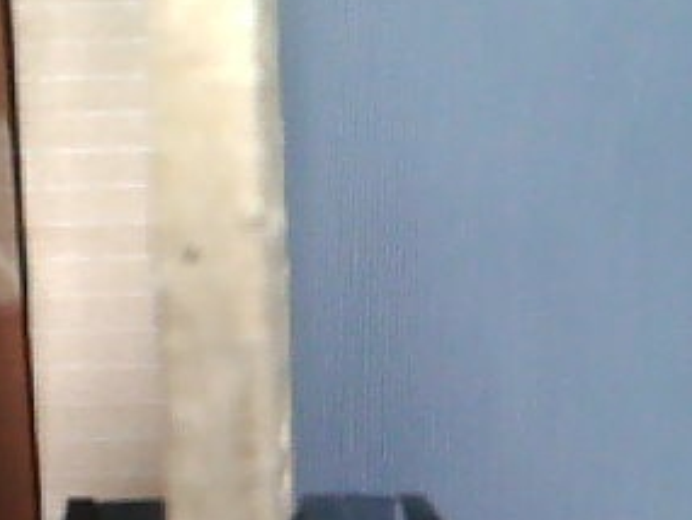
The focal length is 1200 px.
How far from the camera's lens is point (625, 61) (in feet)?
1.383

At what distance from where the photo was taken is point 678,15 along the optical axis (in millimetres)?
425

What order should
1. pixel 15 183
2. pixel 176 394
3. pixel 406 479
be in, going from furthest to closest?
pixel 406 479 > pixel 15 183 > pixel 176 394

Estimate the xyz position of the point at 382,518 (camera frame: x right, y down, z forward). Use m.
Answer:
(0.003, 0.023, 0.107)

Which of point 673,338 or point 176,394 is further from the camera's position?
point 673,338

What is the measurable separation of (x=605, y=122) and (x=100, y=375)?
21.3cm

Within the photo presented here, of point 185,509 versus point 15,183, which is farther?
point 15,183

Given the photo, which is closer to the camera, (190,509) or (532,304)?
(190,509)

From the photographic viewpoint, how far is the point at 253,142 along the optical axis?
0.255 feet

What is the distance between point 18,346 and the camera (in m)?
0.256

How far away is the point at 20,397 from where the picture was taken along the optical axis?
10.10 inches

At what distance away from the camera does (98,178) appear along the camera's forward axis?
285 mm

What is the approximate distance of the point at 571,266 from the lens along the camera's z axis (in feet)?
1.355

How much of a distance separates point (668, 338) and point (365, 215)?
11.2 cm

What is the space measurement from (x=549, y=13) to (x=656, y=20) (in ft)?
0.120

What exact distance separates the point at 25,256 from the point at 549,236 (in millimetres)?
203

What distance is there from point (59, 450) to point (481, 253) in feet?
0.593

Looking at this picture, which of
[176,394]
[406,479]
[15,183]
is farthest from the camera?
[406,479]

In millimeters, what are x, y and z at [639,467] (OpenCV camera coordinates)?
(96, 69, 407)

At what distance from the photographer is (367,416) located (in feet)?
1.264

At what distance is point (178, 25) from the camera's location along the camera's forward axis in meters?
0.078

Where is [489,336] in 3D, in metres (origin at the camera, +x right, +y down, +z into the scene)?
(0.048, 0.026, 0.407)

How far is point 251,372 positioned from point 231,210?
0.036ft
